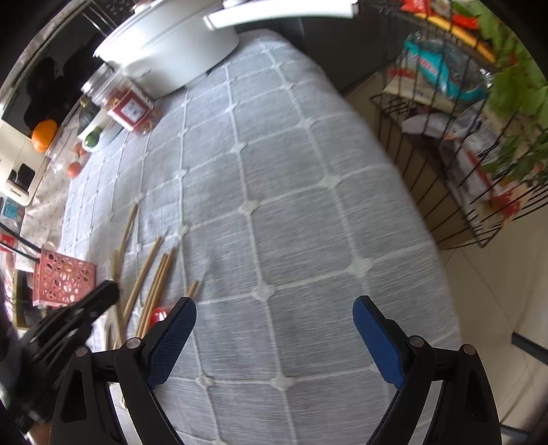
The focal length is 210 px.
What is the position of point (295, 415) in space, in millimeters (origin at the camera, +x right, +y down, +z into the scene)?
(15, 130, 117)

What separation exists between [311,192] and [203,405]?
208 millimetres

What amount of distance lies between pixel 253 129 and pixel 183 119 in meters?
0.127

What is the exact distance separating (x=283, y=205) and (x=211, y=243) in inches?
2.72

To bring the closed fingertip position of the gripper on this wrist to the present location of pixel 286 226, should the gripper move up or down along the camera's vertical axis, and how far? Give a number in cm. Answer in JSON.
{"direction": "up", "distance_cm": 4.7}

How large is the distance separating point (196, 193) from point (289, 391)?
0.631ft

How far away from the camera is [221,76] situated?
24.2 cm

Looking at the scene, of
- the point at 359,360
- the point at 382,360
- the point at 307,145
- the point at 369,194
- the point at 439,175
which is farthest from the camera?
the point at 439,175

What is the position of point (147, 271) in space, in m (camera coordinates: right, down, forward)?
(-0.135, 0.032, 0.192)

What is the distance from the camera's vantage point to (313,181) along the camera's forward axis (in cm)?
16.3

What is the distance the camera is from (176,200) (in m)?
0.202

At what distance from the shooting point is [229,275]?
16.4cm

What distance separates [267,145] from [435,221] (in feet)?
1.070

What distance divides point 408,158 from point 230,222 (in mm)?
311

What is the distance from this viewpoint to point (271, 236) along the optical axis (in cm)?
16.2

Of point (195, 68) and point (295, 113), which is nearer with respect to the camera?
point (295, 113)

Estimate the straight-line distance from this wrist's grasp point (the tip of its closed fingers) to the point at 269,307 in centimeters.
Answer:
2.3

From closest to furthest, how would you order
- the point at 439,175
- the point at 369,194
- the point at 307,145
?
the point at 369,194 < the point at 307,145 < the point at 439,175

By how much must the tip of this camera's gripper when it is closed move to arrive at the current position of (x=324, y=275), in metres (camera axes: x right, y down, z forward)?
(0.033, -0.013, 0.013)

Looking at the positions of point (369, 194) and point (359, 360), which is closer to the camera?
point (359, 360)

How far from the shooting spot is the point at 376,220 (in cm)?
14.0

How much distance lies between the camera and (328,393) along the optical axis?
11.6 centimetres

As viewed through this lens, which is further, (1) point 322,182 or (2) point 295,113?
(2) point 295,113

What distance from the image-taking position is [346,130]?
16.5cm

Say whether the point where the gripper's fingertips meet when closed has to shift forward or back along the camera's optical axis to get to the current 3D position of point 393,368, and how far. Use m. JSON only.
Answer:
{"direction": "back", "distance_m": 0.067}

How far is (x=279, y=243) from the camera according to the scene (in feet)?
0.520

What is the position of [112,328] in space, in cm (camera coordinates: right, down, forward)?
(-20.7, 11.2, 19.1)
